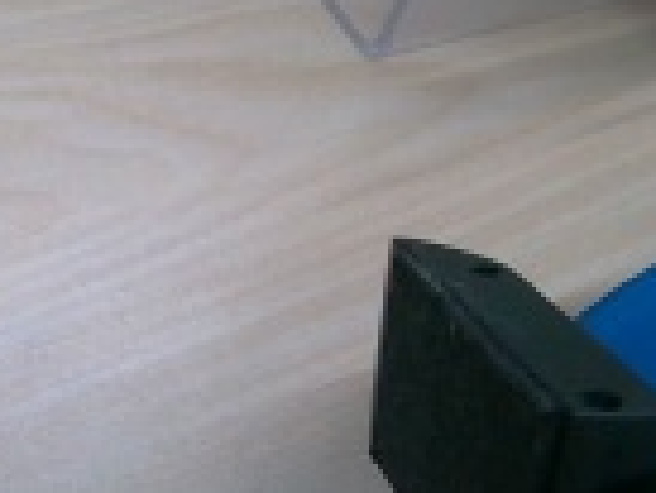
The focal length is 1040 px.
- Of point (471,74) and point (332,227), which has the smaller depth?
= point (332,227)
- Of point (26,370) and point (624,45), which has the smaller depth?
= point (26,370)
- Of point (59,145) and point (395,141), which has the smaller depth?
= point (59,145)
